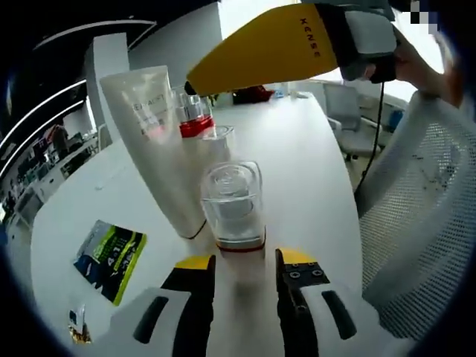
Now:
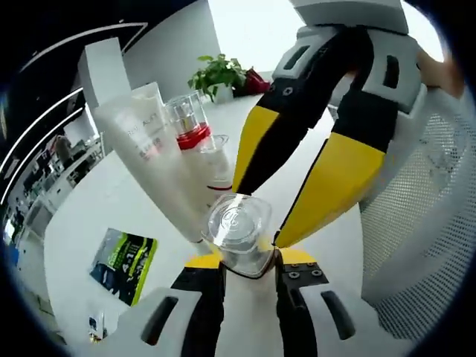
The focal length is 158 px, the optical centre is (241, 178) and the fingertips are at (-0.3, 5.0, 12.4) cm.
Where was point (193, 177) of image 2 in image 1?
[192, 166]
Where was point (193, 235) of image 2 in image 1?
[185, 229]
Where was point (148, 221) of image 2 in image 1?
[139, 214]
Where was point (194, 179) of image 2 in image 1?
[193, 169]
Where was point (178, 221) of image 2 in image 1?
[171, 212]
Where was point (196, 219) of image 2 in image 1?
[191, 212]
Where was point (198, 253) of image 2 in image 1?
[189, 252]
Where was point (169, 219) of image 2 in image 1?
[161, 208]
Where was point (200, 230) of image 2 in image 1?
[193, 225]
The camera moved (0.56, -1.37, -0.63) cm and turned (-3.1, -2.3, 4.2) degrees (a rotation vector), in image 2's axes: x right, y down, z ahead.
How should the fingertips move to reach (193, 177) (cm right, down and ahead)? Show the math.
In image 1: (192, 166)
Lens distortion: small
Without the rotation = (192, 166) rotated by (3.1, 2.3, -4.2) degrees = (198, 161)
Shift in y = 161 - 177 = -16 px
Pixels from centre = 161 - 178 = -17 px
Depth = (focal length * move down - pixels from centre * move ahead) / shift = (158 * (-1.37) - (-17) * (-0.63)) / (-16) = (-216.46 - 10.71) / (-16) = -227.17 / (-16) = 14.2 cm
Right of the camera ~ -4.5 cm
Down from the camera ~ -0.1 cm
Offset = (right, down, depth) - fingertips = (-4.5, -0.1, 14.2) - (-0.3, 5.0, 12.4) = (-4.2, -5.1, 1.8) cm
Between the fingers? no
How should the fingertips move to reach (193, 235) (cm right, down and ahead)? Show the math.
In image 1: (185, 229)
Lens distortion: small
Without the rotation = (185, 229) rotated by (3.1, 2.3, -4.2) degrees = (196, 223)
Shift in y = 223 - 235 = -12 px
Pixels from centre = 223 - 178 = 45 px
Depth = (focal length * move down - pixels from centre * move ahead) / shift = (158 * (-1.37) - 45 * (-0.63)) / (-12) = (-216.46 - (-28.35)) / (-12) = -188.11 / (-12) = 15.7 cm
Right of the camera ~ -5.2 cm
Down from the camera ~ 6.1 cm
Offset = (right, down, depth) - fingertips = (-5.2, 6.1, 15.7) - (-0.3, 5.0, 12.4) = (-4.9, 1.1, 3.3) cm
Between the fingers? no
